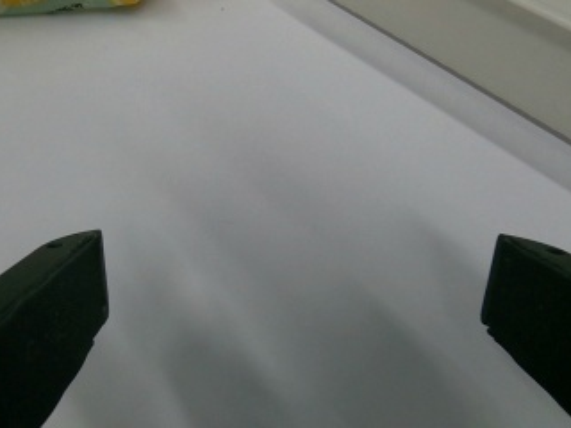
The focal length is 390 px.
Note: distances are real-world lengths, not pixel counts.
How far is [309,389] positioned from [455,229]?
73 mm

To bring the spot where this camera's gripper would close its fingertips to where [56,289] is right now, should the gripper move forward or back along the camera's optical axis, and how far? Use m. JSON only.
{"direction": "back", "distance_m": 0.050}

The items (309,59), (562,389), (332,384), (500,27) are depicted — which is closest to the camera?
(562,389)

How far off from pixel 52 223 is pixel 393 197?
0.395 feet

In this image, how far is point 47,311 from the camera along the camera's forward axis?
60 millimetres

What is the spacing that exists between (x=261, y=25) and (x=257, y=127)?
0.057 metres

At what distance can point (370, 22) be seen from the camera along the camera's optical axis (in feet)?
0.585

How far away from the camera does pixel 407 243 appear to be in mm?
135

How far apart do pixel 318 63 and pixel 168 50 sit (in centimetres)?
6.6

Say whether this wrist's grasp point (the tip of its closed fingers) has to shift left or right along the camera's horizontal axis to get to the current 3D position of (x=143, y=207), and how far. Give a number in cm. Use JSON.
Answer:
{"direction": "left", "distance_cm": 5.0}

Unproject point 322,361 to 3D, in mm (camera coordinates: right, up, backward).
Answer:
(11, -44, -117)

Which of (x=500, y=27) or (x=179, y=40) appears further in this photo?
(x=179, y=40)

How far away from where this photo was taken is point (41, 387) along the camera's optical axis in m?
0.059

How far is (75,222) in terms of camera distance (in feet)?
0.424

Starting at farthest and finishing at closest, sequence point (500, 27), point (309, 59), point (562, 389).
1. point (309, 59)
2. point (500, 27)
3. point (562, 389)

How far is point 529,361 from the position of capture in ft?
0.265

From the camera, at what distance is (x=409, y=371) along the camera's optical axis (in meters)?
0.117

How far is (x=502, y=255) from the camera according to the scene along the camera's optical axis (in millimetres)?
86

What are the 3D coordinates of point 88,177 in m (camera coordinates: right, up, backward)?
(-0.072, 0.013, -0.137)

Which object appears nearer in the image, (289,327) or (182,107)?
(289,327)

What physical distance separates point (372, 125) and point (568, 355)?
0.339ft

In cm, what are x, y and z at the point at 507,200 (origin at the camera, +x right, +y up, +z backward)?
(7.9, 0.5, -14.5)

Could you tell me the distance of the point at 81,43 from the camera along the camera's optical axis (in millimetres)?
165

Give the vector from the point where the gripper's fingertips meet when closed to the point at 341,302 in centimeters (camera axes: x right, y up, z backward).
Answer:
(1.8, -2.2, -1.2)

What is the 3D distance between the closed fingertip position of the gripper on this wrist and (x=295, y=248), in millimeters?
20

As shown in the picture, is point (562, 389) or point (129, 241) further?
point (129, 241)

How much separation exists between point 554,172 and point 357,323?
9.6 centimetres
